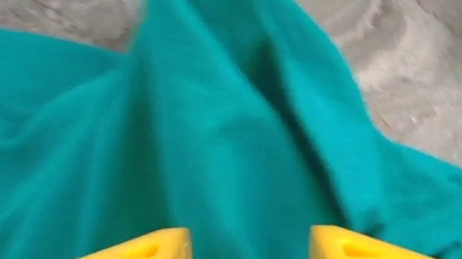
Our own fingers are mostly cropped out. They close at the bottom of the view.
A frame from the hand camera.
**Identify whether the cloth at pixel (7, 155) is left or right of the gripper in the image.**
Left

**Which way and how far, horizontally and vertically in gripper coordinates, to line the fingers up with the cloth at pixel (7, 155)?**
16.2 centimeters to the left; 11.9 centimeters down

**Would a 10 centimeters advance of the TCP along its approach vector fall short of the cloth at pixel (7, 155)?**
Yes

